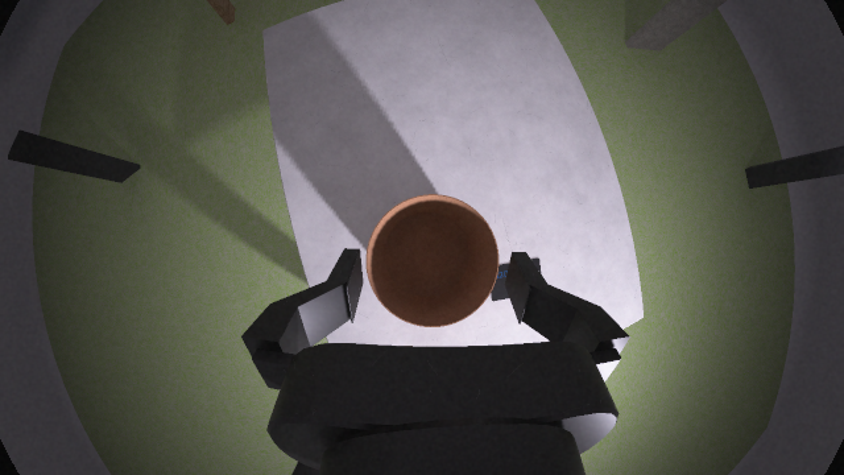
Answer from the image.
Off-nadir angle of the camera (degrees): 2
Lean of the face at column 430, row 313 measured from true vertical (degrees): 1
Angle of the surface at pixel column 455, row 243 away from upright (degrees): 90
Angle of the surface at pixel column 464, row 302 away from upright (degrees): 1
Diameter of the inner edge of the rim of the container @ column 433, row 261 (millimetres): 129
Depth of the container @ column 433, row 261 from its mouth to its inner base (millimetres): 137
